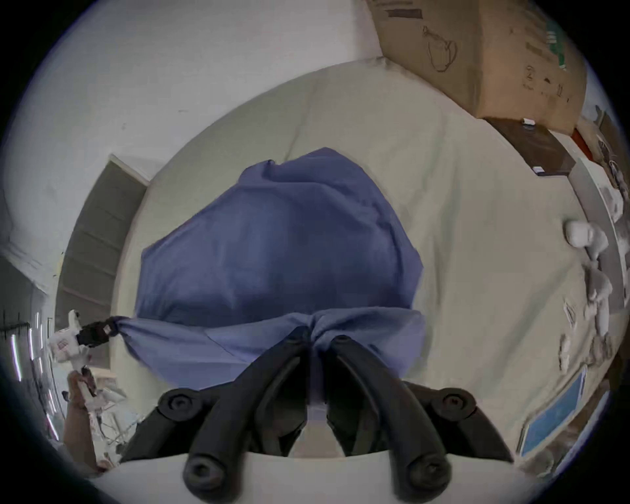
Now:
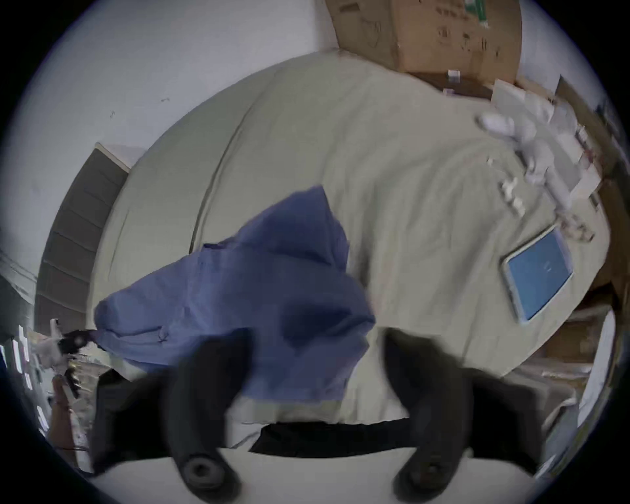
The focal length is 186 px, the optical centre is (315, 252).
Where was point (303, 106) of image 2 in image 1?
[377, 167]
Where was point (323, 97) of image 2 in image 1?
[402, 154]
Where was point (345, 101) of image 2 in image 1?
[435, 173]
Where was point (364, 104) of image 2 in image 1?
[460, 187]
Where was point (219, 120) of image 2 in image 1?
[254, 152]
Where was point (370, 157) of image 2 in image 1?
[466, 310]
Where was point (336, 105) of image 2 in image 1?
[424, 179]
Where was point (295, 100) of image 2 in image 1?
[362, 149]
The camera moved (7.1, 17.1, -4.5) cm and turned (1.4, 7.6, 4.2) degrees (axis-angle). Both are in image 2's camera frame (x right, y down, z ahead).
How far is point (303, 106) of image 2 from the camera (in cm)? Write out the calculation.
Same point in image 1: (377, 167)
Lens distortion: too large to triangulate
Estimated depth ≈ 29.8 cm
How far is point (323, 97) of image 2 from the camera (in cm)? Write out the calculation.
Same point in image 1: (402, 154)
Lens distortion: too large to triangulate
Estimated depth ≈ 29.7 cm
